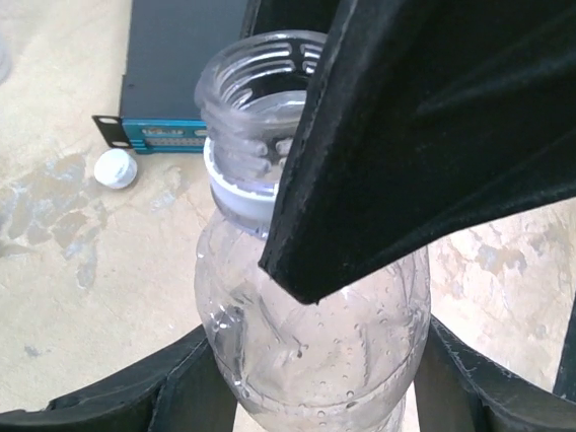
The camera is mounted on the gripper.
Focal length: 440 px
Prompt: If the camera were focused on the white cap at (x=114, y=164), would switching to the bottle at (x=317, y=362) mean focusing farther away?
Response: No.

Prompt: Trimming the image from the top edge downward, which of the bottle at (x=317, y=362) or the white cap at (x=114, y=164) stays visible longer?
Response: The bottle.

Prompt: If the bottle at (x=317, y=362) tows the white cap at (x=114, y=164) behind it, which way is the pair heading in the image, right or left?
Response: Right.

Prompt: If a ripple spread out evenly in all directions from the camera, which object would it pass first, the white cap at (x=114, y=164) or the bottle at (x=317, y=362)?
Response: The bottle.

